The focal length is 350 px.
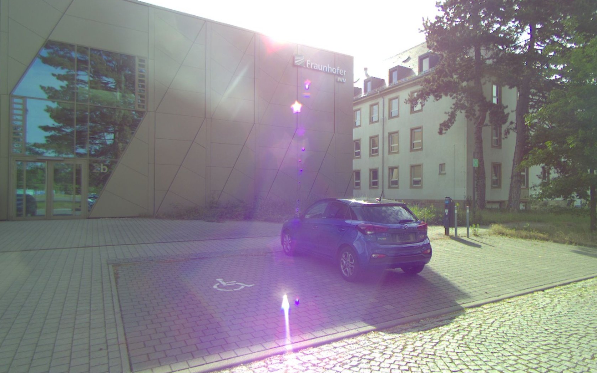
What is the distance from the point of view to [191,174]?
1786cm

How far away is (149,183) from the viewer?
665 inches

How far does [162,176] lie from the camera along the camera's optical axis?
56.5 ft

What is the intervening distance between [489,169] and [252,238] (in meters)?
27.2

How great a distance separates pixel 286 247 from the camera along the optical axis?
8.96m

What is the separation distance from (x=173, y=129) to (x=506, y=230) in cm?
1540

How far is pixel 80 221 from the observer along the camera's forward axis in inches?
526

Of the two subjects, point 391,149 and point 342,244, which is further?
point 391,149

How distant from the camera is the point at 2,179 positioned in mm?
14136

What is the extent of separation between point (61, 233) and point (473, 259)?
11751 millimetres

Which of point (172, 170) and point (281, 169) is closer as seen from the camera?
point (172, 170)

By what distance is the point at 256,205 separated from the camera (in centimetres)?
1732

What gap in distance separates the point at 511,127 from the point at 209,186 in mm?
24585

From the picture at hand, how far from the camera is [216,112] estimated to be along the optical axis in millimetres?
18618

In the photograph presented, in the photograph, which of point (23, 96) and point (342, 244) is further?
point (23, 96)

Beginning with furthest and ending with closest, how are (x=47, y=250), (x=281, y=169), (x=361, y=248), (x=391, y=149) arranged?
1. (x=391, y=149)
2. (x=281, y=169)
3. (x=47, y=250)
4. (x=361, y=248)

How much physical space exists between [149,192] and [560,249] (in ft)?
53.3

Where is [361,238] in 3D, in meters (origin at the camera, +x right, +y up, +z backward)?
(1.12, -0.89, -6.22)

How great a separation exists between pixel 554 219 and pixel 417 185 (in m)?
17.2

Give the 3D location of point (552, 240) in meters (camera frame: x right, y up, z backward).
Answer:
(8.52, -1.74, -11.77)

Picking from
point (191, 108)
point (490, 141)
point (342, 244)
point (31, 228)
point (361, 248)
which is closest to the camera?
point (361, 248)

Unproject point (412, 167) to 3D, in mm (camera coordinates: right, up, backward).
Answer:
(12803, 2059, -39380)

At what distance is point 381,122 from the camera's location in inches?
1474
